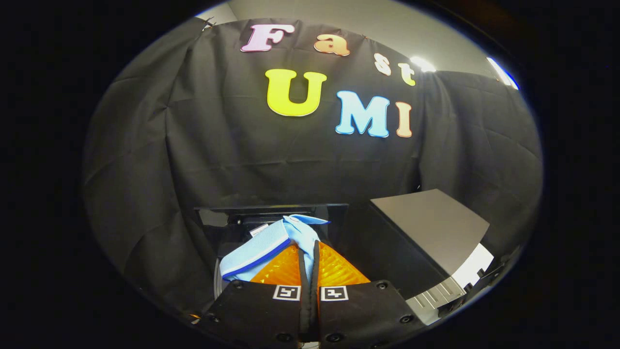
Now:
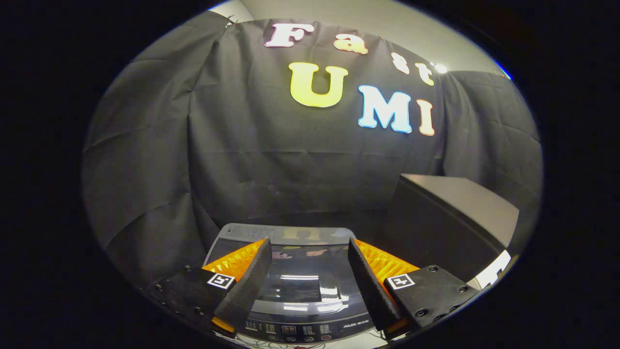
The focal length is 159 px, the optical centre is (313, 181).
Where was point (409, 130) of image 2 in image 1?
[385, 134]
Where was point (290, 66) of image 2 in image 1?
[267, 73]
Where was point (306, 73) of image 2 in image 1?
[284, 80]
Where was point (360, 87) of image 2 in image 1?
[339, 93]
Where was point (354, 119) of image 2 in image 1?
[331, 126]
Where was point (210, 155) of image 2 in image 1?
[193, 173]
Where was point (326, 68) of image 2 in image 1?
[305, 74]
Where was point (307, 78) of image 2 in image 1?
[284, 86]
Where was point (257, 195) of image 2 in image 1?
[242, 206]
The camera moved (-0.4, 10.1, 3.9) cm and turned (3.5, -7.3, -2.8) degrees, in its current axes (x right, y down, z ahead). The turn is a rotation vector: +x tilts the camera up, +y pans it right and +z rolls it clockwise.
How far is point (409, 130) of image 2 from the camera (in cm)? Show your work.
In image 1: (385, 134)
Lens distortion: too large to triangulate
Depth ≈ 82.5 cm
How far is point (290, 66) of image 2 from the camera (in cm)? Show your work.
In image 1: (267, 73)
Lens distortion: too large to triangulate
Depth ≈ 60.4 cm
